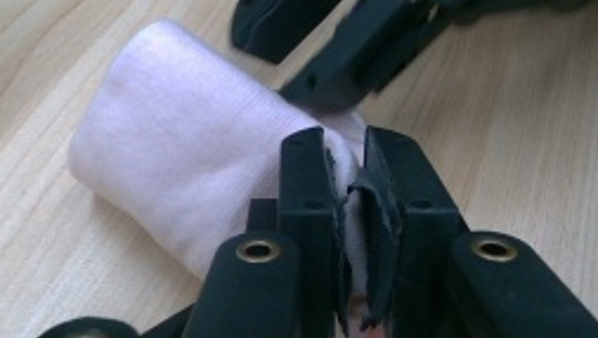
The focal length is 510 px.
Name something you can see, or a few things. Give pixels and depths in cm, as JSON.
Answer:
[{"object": "sock", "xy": [173, 150], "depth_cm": 10.2}]

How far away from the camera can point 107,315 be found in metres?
0.12

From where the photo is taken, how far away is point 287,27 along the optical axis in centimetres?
13.4

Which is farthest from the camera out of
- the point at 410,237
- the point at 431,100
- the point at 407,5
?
the point at 431,100

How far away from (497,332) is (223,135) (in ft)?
0.20

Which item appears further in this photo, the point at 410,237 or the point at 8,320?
the point at 8,320

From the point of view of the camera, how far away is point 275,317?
57 mm

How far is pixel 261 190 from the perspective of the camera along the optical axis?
0.10 m

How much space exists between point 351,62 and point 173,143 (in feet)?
0.16

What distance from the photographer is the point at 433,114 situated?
16.5 cm

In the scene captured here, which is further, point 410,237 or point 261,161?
point 261,161

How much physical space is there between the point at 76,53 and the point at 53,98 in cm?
2.0

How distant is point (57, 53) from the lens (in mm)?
168

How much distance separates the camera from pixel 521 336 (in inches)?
2.06

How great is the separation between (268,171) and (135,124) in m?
0.03

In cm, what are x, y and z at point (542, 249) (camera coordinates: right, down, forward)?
(6.8, 2.2, 14.1)

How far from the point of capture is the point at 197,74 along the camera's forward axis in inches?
3.89

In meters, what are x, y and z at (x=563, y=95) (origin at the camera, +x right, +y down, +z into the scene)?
(0.091, -0.025, 0.174)
